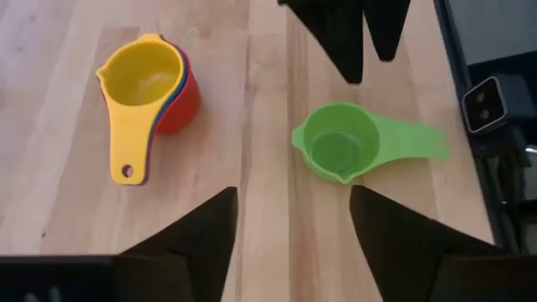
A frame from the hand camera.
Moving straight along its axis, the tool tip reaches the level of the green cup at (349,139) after 169 mm.
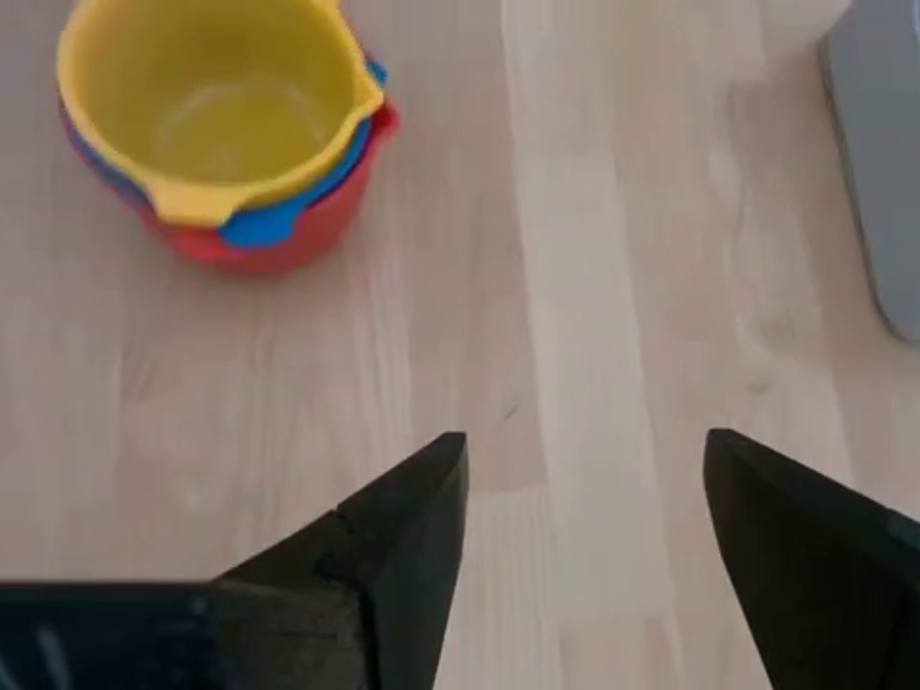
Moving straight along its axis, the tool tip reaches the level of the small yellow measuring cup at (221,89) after 129 mm.
